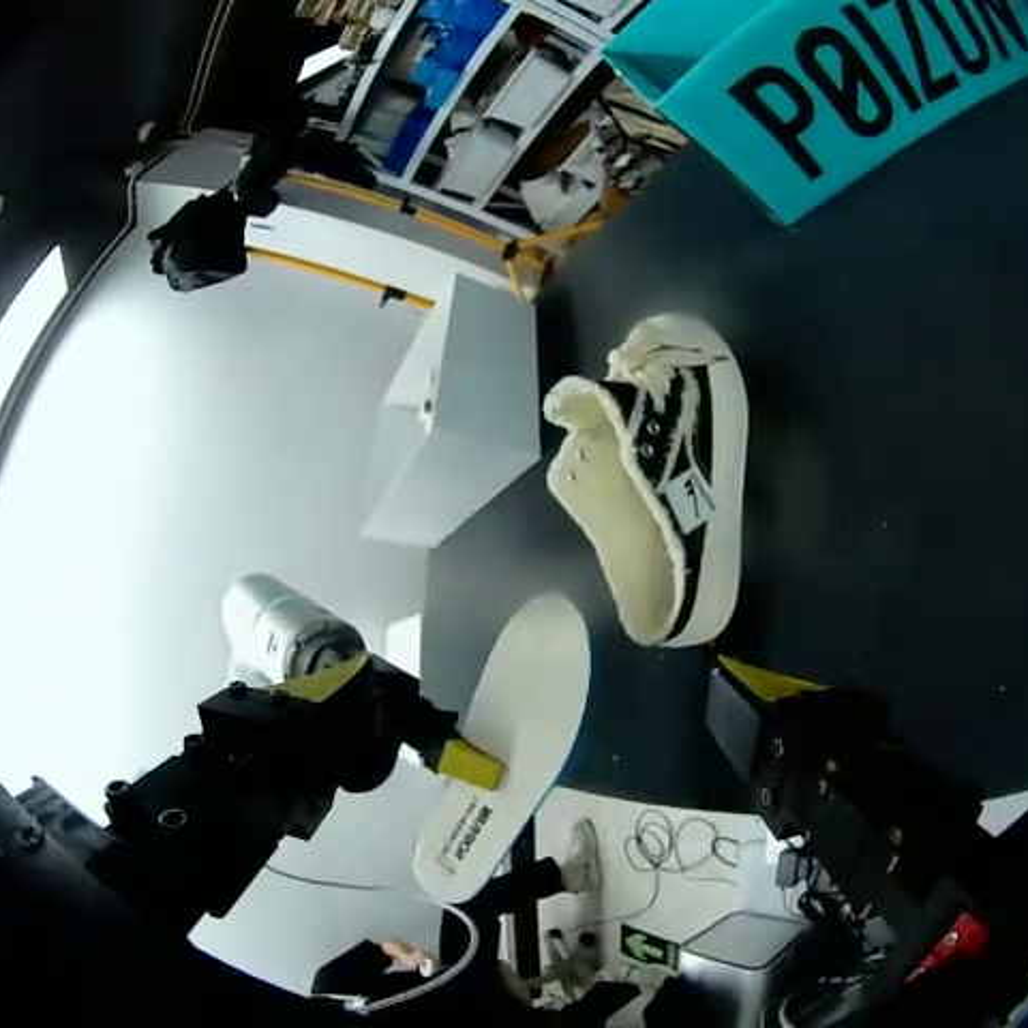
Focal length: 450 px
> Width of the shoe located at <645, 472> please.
0.135 metres.
